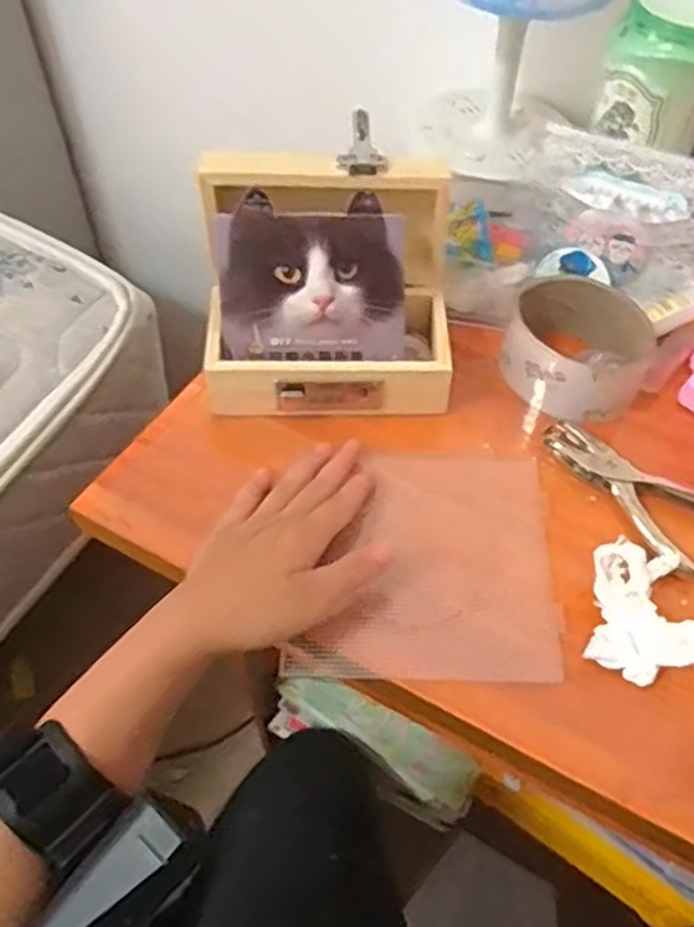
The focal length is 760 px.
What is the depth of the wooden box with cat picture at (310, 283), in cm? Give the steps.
Endpoints: (324, 159), (324, 414)
True size ≈ 15.5 cm
Size in the image = 414 - 159 = 255 px
Distance from the camera = focal length · true size / size in the image = 760 · 15.5 / 255 = 46.2 cm
